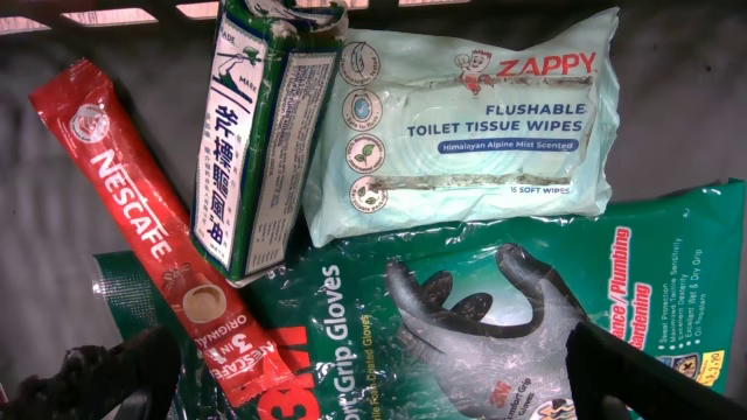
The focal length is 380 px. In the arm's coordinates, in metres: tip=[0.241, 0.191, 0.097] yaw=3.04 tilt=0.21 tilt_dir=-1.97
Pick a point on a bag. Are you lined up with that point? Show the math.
Bag: pixel (470, 124)
Going straight down, the gripper lands at: (361, 245)
Offset right in the image ~ 0.040 m
Offset up in the image ~ 0.053 m
Image right, in the arm's axes = (cos(yaw), sin(yaw)) = (cos(3.04), sin(3.04)) = (-0.995, 0.101)
Image up, in the arm's axes = (-sin(yaw), cos(yaw)) = (-0.101, -0.995)
Move = offset right * image right + offset up * image up = 0.040 * (-0.995, 0.101) + 0.053 * (-0.101, -0.995) = (-0.045, -0.049) m
Goal = tip + move = (0.241, 0.191) + (-0.045, -0.049) = (0.196, 0.142) m
Length of the move = sqrt((-0.045)**2 + (-0.049)**2) = 0.067 m
Lined up (within 0.02 m)? 0.067 >= 0.02, so no
